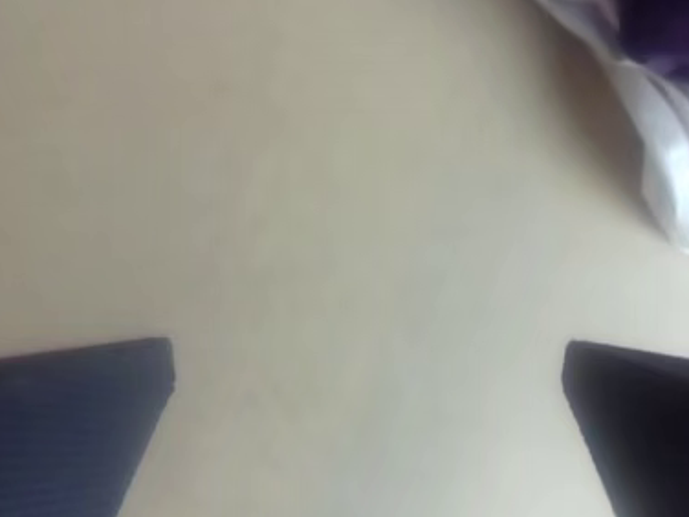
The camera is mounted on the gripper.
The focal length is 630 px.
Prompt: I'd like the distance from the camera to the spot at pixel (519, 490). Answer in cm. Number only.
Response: 33.2

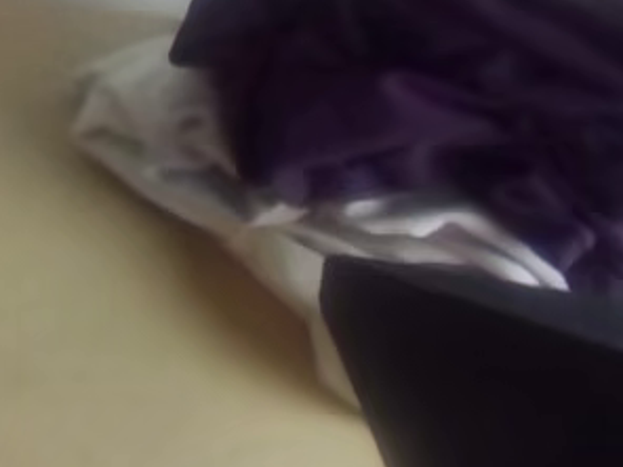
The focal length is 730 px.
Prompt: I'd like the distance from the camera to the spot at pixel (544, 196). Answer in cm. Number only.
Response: 30.2

